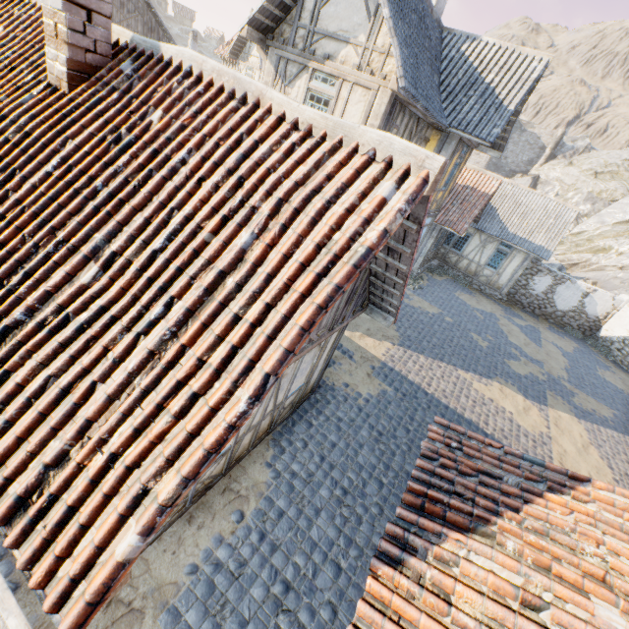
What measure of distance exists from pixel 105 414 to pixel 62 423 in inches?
13.3

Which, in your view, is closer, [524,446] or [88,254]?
[88,254]

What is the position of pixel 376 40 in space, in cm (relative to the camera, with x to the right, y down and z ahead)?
(150, -660, 758)

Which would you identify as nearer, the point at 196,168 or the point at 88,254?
the point at 88,254

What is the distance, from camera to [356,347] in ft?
35.6

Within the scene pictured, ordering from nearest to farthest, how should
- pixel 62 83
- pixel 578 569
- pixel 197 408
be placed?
pixel 197 408 < pixel 578 569 < pixel 62 83

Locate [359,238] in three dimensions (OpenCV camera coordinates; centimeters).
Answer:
(38, -65, 268)

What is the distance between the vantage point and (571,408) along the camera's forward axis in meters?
12.4

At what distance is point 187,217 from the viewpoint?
9.78 feet

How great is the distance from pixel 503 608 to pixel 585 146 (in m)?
59.5

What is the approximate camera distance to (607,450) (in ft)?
35.7

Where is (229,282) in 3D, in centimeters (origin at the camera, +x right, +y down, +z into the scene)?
(-74, -28, 272)

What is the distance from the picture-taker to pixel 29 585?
204 cm

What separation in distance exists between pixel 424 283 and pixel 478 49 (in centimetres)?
1052

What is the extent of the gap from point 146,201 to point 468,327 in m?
15.4

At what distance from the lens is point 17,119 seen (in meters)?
3.96

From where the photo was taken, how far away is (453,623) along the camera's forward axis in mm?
2432

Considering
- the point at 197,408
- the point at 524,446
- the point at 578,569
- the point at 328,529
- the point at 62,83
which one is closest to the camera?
the point at 197,408

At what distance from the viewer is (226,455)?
5484mm

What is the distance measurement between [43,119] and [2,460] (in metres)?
3.91

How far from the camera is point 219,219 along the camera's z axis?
9.49 feet

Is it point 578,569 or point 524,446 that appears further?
point 524,446

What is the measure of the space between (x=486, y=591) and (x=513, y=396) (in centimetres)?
1083
